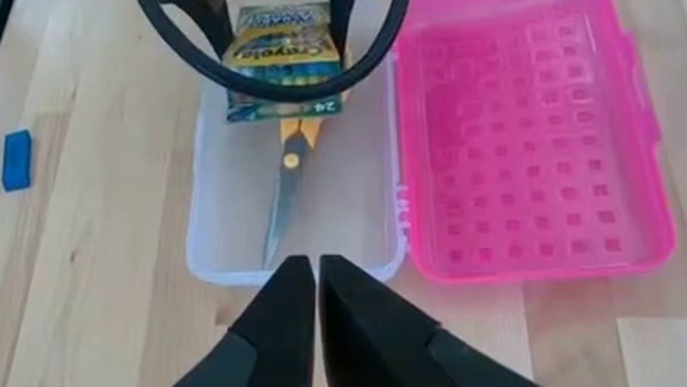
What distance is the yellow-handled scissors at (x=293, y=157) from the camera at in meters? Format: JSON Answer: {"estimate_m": 0.399}
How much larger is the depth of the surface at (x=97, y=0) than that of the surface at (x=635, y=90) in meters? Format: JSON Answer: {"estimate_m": 0.132}
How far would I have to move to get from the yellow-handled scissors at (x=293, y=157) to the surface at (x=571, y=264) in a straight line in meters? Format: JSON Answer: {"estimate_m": 0.187}
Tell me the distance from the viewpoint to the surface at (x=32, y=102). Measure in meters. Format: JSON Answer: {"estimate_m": 0.450}
